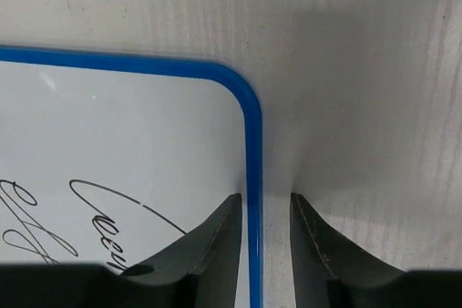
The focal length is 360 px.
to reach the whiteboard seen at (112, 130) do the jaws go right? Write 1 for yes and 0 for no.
0
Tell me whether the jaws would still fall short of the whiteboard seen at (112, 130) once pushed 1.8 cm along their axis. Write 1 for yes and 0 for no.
1
